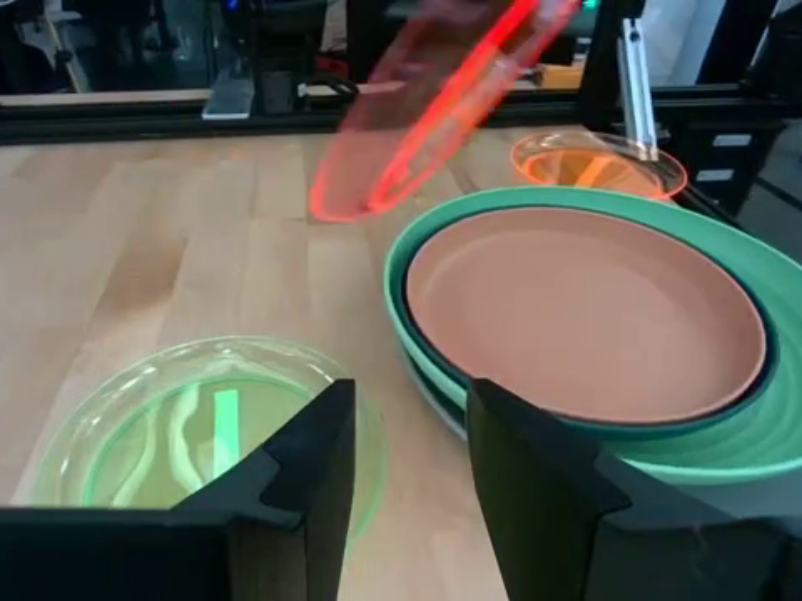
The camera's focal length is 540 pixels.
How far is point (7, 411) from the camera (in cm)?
29.3
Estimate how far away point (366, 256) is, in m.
0.41
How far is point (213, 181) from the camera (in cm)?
51.7
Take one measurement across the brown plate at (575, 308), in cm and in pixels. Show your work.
Real size ≈ 18.5 cm
Opposite edges: (424, 246), (751, 382)
Size in pixels = √((751 - 424)² + (382 - 246)²) = 354 px
